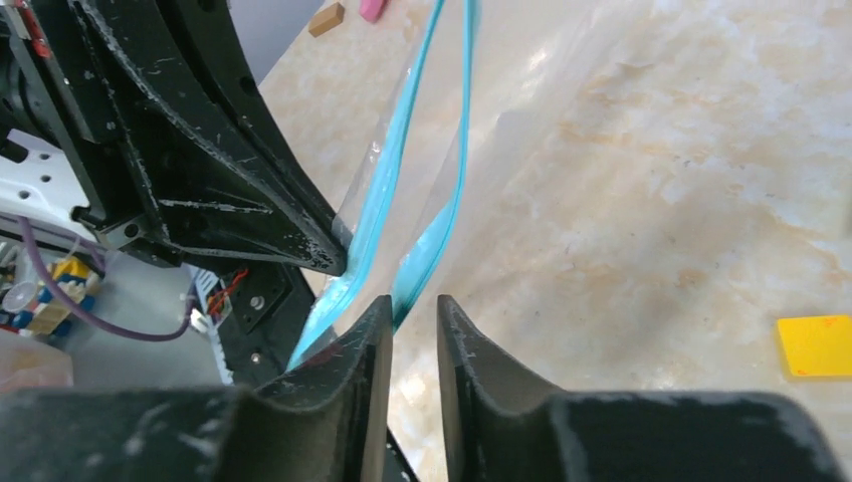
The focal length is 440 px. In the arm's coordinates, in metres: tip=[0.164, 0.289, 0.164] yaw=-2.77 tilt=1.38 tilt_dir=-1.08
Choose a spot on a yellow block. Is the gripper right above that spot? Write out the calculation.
Yellow block: pixel (815, 335)
Going straight down, the gripper lands at: (550, 375)
Offset right in the picture ≈ 0.125 m
Offset up in the picture ≈ 0.001 m
Picture right, in the arm's axes = (cos(yaw), sin(yaw)) = (cos(-2.77), sin(-2.77)) = (-0.932, -0.363)
Picture up, in the arm's axes = (-sin(yaw), cos(yaw)) = (0.363, -0.932)
Move = offset right × picture right + offset up × picture up = 0.125 × (-0.932, -0.363) + 0.001 × (0.363, -0.932) = (-0.116, -0.046) m
Target = tip + move = (0.164, 0.289) + (-0.116, -0.046) = (0.048, 0.243) m
Length of the move = √((-0.116)² + (-0.046)²) = 0.125 m
Lined up (within 0.02 m)? 0.125 ≥ 0.02, so no
